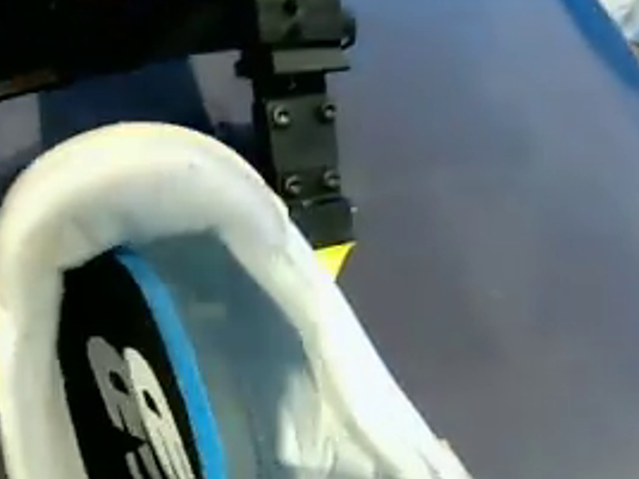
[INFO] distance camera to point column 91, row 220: 8 centimeters
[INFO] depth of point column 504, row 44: 28 centimeters
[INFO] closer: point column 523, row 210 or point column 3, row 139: point column 3, row 139
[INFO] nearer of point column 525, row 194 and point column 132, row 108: point column 132, row 108
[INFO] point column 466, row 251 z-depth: 22 centimeters
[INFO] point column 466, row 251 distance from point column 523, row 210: 5 centimeters
